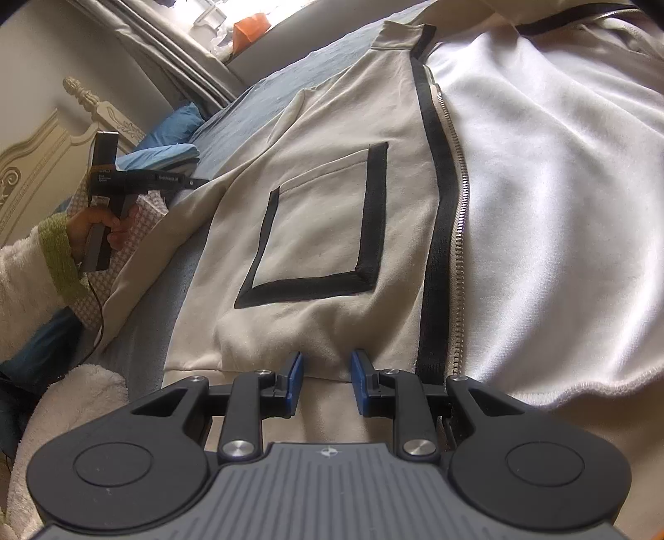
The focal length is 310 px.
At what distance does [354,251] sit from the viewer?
0.608ft

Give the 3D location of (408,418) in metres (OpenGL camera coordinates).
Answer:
(0.019, -0.032, -0.069)

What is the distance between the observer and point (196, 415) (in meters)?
0.07

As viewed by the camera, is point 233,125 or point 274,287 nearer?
point 274,287

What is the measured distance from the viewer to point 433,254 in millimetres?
150

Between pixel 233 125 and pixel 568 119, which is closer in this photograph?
pixel 568 119

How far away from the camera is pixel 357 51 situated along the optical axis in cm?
44.3

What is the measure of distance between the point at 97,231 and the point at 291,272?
0.28 meters

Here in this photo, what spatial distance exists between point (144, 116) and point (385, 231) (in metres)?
1.72

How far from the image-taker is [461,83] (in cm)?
20.2

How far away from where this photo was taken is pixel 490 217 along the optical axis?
14.1 cm

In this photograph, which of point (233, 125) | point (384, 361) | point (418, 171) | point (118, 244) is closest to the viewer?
point (384, 361)

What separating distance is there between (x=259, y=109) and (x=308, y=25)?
983 mm

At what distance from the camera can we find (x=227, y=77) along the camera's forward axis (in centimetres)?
133.2

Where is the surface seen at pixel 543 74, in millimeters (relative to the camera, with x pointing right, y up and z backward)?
(163, 164, -154)

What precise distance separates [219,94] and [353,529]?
173.1 cm

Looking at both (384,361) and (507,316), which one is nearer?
(507,316)

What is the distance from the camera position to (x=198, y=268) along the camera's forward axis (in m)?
0.29

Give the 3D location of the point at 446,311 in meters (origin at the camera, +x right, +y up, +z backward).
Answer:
(0.052, -0.011, -0.134)

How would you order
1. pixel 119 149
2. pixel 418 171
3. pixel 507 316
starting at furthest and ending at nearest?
pixel 119 149 > pixel 418 171 > pixel 507 316

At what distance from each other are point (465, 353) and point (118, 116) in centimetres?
176.6

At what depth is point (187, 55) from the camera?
1.16 metres

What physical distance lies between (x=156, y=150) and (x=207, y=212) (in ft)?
1.51
